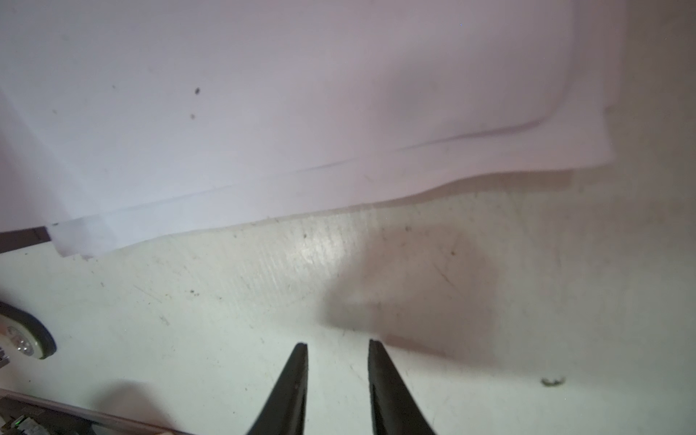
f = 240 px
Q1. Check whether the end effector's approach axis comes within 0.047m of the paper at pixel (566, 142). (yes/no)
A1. No.

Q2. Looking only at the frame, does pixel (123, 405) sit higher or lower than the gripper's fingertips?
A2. Lower.

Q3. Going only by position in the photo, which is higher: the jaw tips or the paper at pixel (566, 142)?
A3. The paper at pixel (566, 142).

